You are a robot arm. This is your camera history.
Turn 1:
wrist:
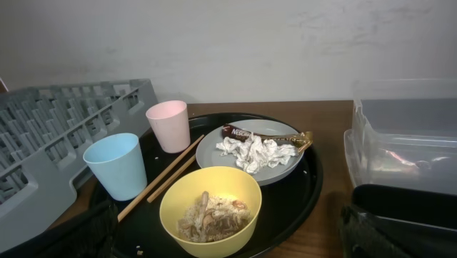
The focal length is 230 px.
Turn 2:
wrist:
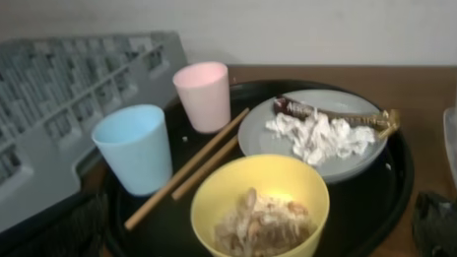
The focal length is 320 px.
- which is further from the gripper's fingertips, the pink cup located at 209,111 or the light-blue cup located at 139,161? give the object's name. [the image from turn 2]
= pink cup
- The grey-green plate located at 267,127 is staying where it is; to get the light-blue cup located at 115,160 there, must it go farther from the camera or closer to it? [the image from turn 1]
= farther
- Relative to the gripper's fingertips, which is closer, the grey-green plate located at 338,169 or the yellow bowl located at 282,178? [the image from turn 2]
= yellow bowl
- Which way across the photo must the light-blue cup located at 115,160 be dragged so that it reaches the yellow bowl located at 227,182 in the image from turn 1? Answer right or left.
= right
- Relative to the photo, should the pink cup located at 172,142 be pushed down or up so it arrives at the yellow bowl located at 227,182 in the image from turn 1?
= down
